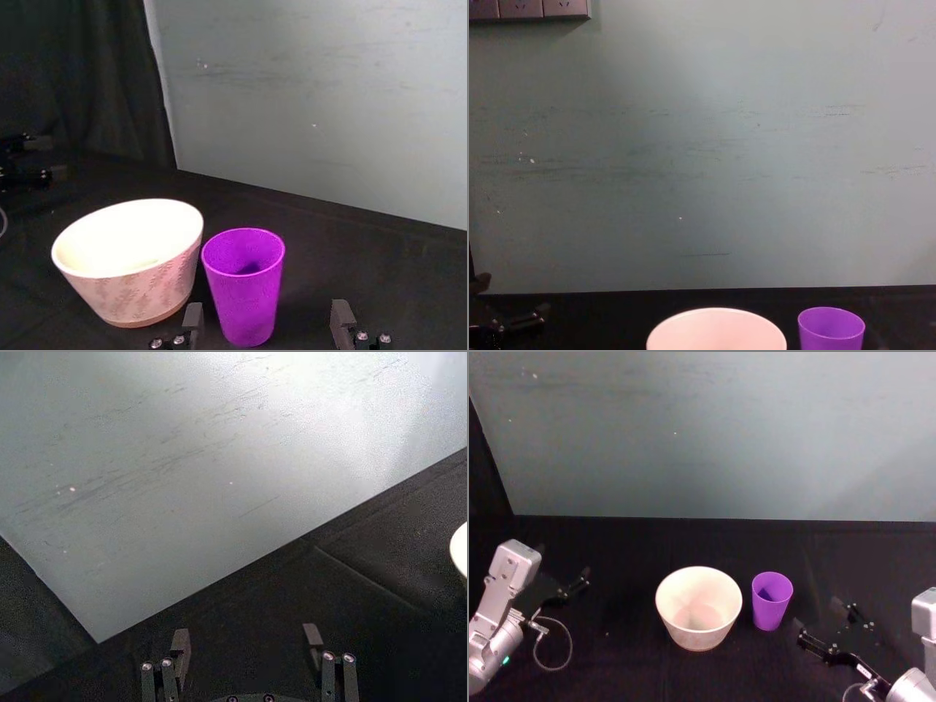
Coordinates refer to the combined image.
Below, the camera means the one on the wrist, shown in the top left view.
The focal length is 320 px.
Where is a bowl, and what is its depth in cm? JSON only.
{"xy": [140, 283], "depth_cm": 24.2}
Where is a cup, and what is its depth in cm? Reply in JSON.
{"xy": [243, 295], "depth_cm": 22.7}
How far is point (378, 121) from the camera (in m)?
0.681
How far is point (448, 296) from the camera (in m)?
0.305
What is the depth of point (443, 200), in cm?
67.3
